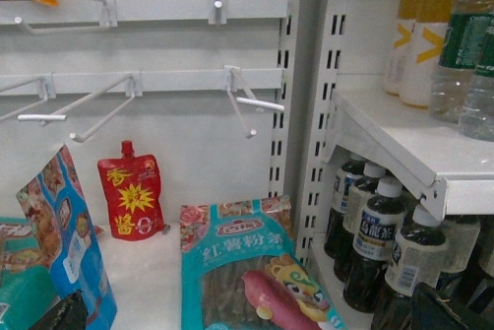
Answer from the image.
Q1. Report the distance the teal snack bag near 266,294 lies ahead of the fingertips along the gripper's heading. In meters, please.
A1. Roughly 0.312 m

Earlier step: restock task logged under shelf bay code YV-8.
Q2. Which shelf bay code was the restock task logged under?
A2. The restock task was logged under shelf bay code YV-8.

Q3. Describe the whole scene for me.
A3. A white store-style shelving unit holds packaged food, including a teal bag with a purple sweet potato printed on it, a red pouch with a spout and a blue package. On the right, dark bottles with white caps stand below a shelf holding clear and yellow-and-white bottles. Empty metal hooks hang on the back panel, and dark gripper tips show at the bottom edge.

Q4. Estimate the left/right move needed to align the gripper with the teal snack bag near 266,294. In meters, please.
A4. Right by 0.065 m

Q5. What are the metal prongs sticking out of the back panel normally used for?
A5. Hanging packaged goods for display.

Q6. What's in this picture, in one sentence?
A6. A wrist-camera view of white retail shelves with packaged food on the left and bottled drinks on the right.

